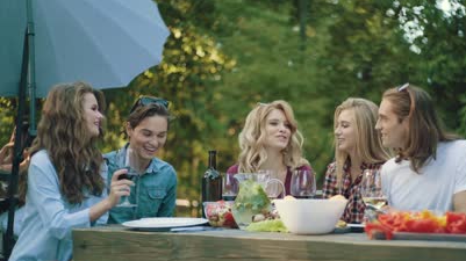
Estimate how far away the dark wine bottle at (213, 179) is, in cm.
338.9
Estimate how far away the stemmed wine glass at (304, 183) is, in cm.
293.2
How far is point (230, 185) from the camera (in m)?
3.033
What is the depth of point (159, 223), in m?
2.834
